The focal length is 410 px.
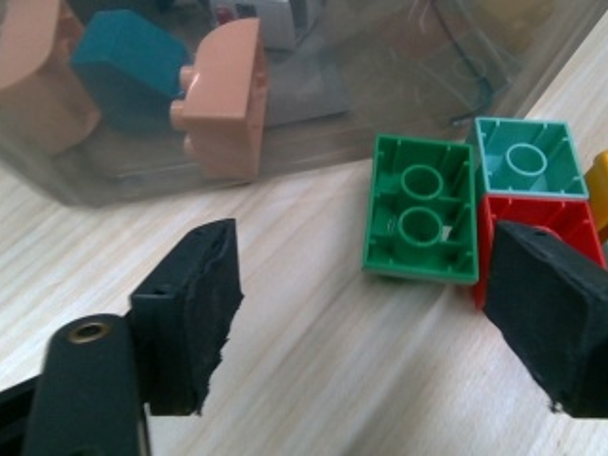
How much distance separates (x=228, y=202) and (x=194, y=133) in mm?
34

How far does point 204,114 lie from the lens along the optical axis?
0.393 ft

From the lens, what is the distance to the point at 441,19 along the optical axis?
10.5cm

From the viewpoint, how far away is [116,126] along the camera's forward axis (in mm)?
118

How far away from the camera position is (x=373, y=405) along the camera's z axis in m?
0.117

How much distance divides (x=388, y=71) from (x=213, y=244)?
2.86 inches

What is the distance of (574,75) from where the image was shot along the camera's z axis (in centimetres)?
17.9

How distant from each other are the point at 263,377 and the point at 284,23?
0.316 feet

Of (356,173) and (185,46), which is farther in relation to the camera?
(356,173)

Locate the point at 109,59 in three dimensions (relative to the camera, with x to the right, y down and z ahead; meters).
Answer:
(-0.045, -0.039, 0.098)

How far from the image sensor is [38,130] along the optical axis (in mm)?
114

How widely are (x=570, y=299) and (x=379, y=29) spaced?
0.077 m

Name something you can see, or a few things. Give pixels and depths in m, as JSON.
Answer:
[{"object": "green brick", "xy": [420, 208], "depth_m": 0.122}, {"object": "bin", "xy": [325, 105], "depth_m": 0.127}]

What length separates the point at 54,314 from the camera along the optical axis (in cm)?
13.6

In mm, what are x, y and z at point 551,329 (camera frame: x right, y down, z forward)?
(45, 19, 72)

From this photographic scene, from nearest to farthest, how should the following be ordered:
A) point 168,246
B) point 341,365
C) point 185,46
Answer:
point 185,46 → point 341,365 → point 168,246

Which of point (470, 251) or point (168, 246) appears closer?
point (470, 251)

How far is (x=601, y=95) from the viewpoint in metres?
0.172
